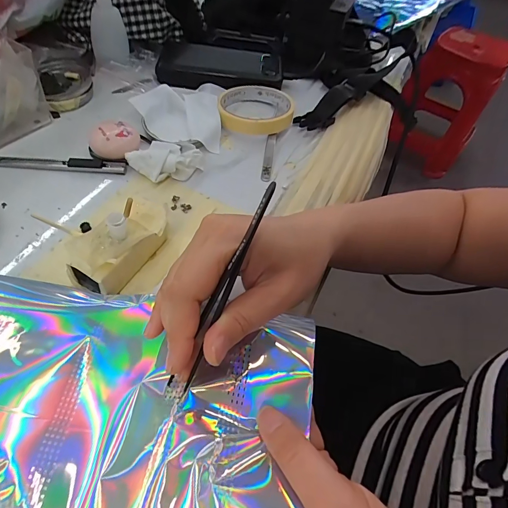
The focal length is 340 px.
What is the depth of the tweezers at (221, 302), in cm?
17.8
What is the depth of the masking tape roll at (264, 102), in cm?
38.7
